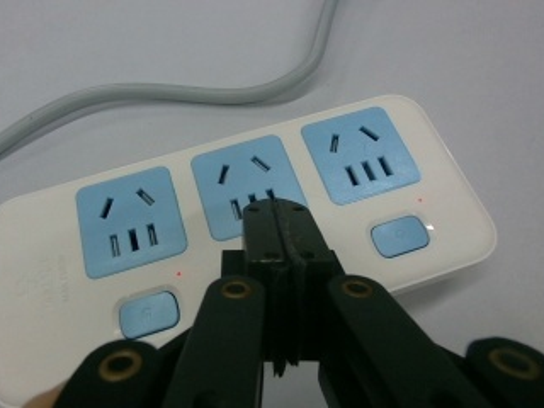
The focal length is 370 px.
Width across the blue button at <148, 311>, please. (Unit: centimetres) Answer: 1.1 centimetres
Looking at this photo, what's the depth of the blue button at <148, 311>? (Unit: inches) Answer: 4.5 inches
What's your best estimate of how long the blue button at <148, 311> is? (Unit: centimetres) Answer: 1.9 centimetres
